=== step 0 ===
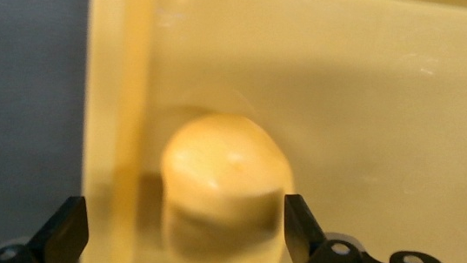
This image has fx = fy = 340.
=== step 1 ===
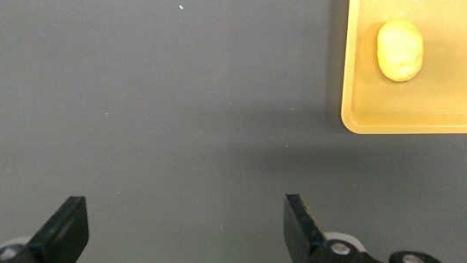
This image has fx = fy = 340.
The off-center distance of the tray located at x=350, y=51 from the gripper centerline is 9 inches right.
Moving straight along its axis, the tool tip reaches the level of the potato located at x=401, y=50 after 13 inches.
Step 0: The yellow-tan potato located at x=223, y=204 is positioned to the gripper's right.
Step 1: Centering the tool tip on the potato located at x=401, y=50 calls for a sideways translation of 11 inches right.
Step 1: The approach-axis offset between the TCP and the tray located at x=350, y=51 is 14 inches.
